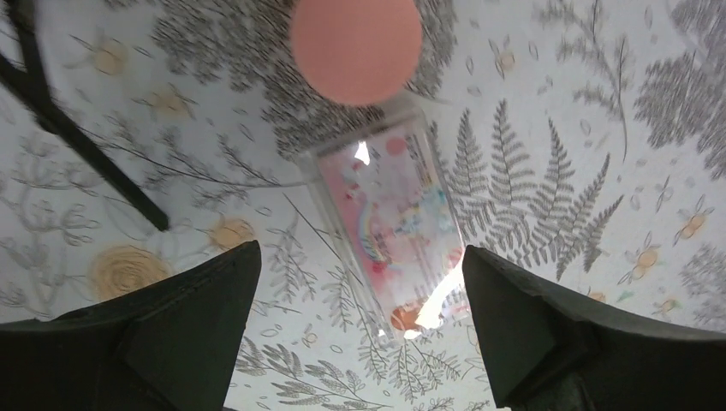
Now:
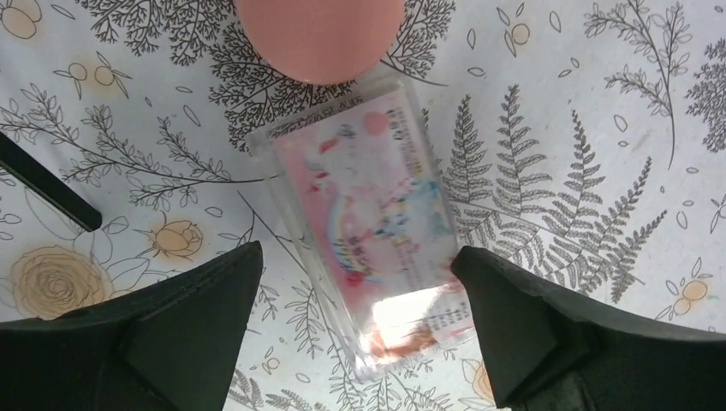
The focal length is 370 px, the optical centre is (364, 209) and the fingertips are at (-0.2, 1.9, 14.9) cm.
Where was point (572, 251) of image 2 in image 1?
[552, 231]
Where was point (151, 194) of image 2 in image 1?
[212, 199]
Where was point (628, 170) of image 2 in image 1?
[593, 165]
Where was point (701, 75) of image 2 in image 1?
[644, 89]
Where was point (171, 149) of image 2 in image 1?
[229, 160]
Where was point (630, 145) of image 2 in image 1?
[593, 144]
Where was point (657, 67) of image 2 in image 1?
[611, 83]
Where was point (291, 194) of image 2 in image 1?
[330, 200]
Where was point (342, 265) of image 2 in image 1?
[369, 256]
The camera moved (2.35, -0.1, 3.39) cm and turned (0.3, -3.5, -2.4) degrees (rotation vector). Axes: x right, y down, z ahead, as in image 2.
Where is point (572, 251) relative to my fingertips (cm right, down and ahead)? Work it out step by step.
Same point in image 1: (552, 231)
Lens distortion: small
Without the rotation = (552, 231) rotated by (-0.3, 3.5, 2.4) degrees = (580, 242)
Disparity in y = 242 − 251 = -9 px, too small to triangulate
Depth by eye ≈ 17.0 cm
Right of the camera = (x − centre x) × depth / focal length = (572 − 364) × 17.0 / 370 = 9.6 cm
Down from the camera = (y − centre y) × depth / focal length = (251 − 209) × 17.0 / 370 = 1.9 cm
Offset = (right, down, depth) − fingertips = (9.6, 1.9, 17.0) − (-0.2, 1.9, 14.9) = (9.8, 0.0, 2.1) cm
Between the fingers? no
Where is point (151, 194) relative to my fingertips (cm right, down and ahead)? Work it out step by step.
Same point in image 1: (212, 199)
Lens distortion: small
Without the rotation = (212, 199) rotated by (-0.3, 3.5, 2.4) degrees = (238, 195)
Disparity in x = 238 − 151 = 87 px
Pixels from centre = 238 − 364 = -126 px
Depth = (focal length × move right − pixels from centre × move ahead) / disparity = (370 × 2.35 − (-126) × 3.39) / 87 = (869.5 − (-427.14)) / 87 = 1296.64 / 87 = 14.9 cm
Right of the camera = (x − centre x) × depth / focal length = (151 − 364) × 14.9 / 370 = -8.6 cm
Down from the camera = (y − centre y) × depth / focal length = (194 − 209) × 14.9 / 370 = -0.6 cm
Offset = (right, down, depth) − fingertips = (-8.6, -0.6, 14.9) − (-0.2, 1.9, 14.9) = (-8.4, -2.5, 0.0) cm
Between the fingers? no
